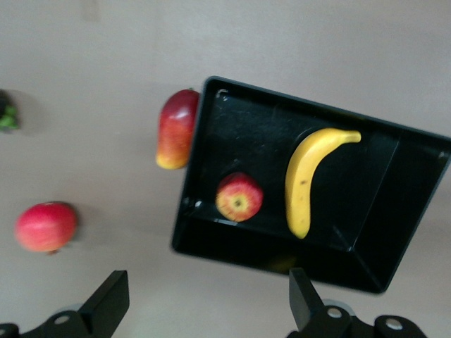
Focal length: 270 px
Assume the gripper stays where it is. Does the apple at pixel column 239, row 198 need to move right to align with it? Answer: No
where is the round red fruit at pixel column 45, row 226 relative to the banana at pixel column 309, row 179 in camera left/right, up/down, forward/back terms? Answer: Left 402mm / down 70mm / back 6mm
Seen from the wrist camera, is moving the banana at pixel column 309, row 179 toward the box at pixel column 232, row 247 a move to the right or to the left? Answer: Left
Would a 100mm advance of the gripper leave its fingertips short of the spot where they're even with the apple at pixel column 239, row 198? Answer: Yes
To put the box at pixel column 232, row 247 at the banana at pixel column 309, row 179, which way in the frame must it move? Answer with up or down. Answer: Up
